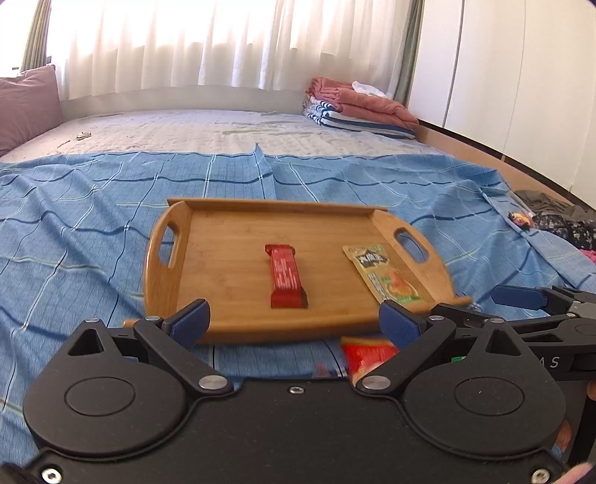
Prompt: Which of the point at (497, 182) and the point at (257, 207) is the camera farther from?
Response: the point at (497, 182)

Prompt: What depth does the camera see the point at (104, 143) at? Report lengths in centimetres.
Response: 73 centimeters

Prompt: Depth difference? the point at (285, 18) vs. the point at (189, 123). Report lengths in centimetres.
Response: 17 centimeters

Prompt: Where along the depth axis is the point at (371, 244), counting from the camera? Report lengths in centimetres.
Response: 41 centimeters

